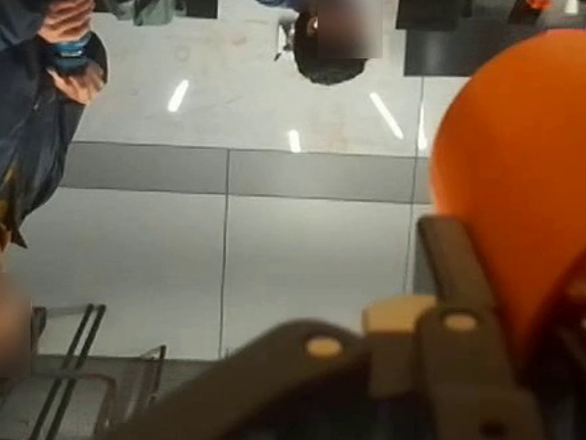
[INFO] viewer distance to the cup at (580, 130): 0.5 ft
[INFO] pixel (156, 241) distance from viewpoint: 16.8 ft
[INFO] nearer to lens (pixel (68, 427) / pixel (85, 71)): pixel (85, 71)
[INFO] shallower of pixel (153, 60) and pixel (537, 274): pixel (537, 274)
